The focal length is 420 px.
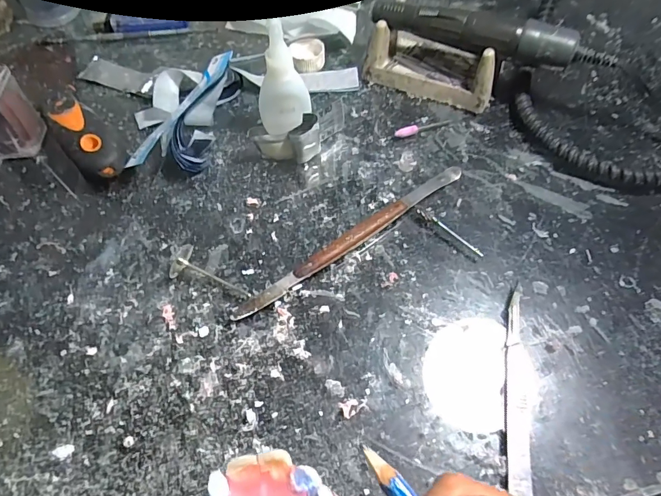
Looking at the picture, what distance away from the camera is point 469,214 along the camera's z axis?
27.4 centimetres

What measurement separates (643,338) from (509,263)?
0.255ft

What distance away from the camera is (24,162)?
0.298m

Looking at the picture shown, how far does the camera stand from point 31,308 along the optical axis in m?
0.241

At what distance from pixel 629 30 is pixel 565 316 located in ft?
0.991

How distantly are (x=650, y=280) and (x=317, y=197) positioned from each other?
205 mm

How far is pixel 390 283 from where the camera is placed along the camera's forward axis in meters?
0.247

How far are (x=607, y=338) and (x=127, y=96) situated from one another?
0.371 metres

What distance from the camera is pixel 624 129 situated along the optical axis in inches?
12.26

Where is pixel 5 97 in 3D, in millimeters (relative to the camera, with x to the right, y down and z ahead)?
(-211, -98, 274)

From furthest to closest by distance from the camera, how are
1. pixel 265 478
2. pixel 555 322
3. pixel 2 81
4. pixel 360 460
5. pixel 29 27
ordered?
pixel 29 27, pixel 2 81, pixel 555 322, pixel 360 460, pixel 265 478

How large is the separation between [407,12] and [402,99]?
0.196ft

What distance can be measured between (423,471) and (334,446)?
0.143 ft

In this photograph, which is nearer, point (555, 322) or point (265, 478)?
point (265, 478)

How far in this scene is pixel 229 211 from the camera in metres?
0.275

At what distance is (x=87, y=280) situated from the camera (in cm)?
25.0

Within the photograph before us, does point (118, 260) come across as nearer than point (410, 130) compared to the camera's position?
Yes

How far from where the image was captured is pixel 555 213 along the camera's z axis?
10.81 inches

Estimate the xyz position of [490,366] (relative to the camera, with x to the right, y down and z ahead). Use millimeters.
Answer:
(84, 62, 221)

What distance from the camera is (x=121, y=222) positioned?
272 millimetres

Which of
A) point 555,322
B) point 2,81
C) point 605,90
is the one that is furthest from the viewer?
point 605,90

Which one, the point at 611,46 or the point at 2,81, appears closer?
the point at 2,81

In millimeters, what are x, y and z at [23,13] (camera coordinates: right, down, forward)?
(-282, -215, 387)
